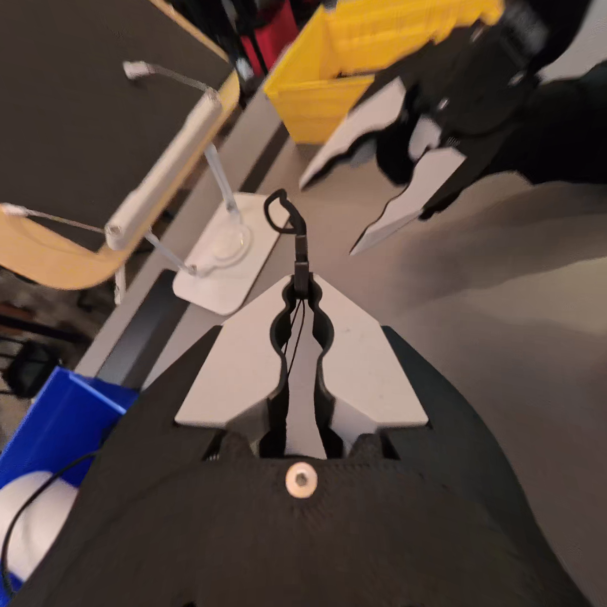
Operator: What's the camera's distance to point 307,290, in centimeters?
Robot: 12.3 cm.
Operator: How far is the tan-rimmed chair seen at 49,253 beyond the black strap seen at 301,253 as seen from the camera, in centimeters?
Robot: 12.4 cm.
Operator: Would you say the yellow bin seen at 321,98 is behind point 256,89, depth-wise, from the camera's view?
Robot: No.
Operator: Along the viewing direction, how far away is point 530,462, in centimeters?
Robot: 20.9 cm.
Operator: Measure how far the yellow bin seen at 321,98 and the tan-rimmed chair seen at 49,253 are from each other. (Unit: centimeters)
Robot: 40.0 cm.
